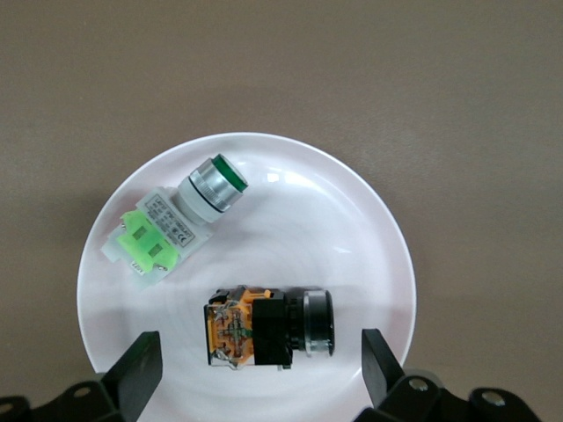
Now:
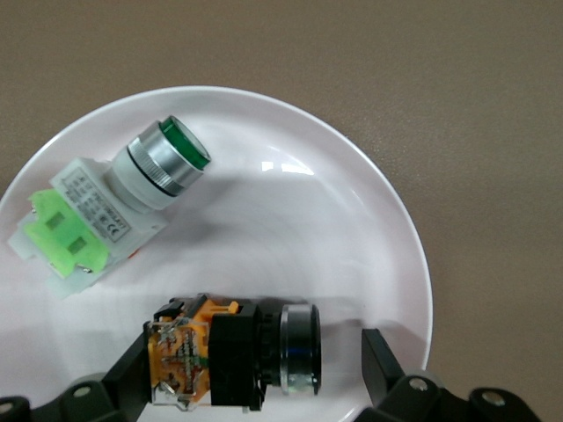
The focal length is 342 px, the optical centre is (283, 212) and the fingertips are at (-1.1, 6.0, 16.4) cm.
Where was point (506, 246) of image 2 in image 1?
[473, 242]
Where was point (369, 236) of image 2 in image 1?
[366, 238]
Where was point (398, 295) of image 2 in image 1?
[389, 284]
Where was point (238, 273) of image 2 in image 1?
[268, 269]
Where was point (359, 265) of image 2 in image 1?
[359, 261]
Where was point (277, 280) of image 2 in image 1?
[298, 273]
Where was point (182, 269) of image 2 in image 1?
[225, 267]
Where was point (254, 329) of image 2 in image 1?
[284, 309]
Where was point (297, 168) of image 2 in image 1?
[310, 187]
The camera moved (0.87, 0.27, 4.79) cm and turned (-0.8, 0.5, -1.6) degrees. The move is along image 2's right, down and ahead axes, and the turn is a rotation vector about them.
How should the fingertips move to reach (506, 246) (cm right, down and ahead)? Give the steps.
Same point in image 1: (473, 242)
Lens distortion: small
With the camera's turn undone = (473, 242) rotated by (0.8, -0.5, 1.6) degrees = (468, 242)
Disparity in x = 468 - 506 = -38 px
Pixels from centre = 468 - 283 = 185 px
Depth = (focal length × move right - pixels from centre × move ahead) / disparity = (342 × 0.87 - 185 × 4.79) / (-38) = (297.54 - 886.15) / (-38) = -588.61 / (-38) = 15.5 cm
Right of the camera = (x - centre x) × depth / focal length = (506 - 283) × 15.5 / 342 = 10.1 cm
Down from the camera = (y - centre y) × depth / focal length = (246 - 212) × 15.5 / 342 = 1.5 cm
From the fingertips = (right, down, depth) - fingertips = (10.1, 1.5, 15.5) - (-1.1, 6.0, 16.4) = (11.2, -4.5, -0.9) cm
Would closing now pinch that exact spot? no
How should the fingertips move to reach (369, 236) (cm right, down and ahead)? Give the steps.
Same point in image 1: (366, 238)
Lens distortion: small
With the camera's turn undone = (366, 238) rotated by (0.8, -0.5, 1.6) degrees = (362, 235)
Disparity in x = 362 - 369 = -7 px, too small to triangulate
Depth by eye ≈ 14.5 cm
Right of the camera = (x - centre x) × depth / focal length = (369 - 283) × 14.5 / 342 = 3.6 cm
Down from the camera = (y - centre y) × depth / focal length = (236 - 212) × 14.5 / 342 = 1.0 cm
From the fingertips = (right, down, depth) - fingertips = (3.6, 1.0, 14.5) - (-1.1, 6.0, 16.4) = (4.7, -5.0, -1.9) cm
Would closing now pinch that exact spot? no
